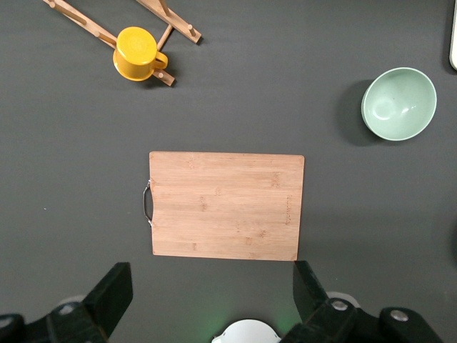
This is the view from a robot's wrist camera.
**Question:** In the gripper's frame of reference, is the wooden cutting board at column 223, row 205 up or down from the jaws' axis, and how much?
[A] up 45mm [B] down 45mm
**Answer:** B

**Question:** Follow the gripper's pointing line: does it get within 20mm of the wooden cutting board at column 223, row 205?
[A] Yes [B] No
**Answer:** B

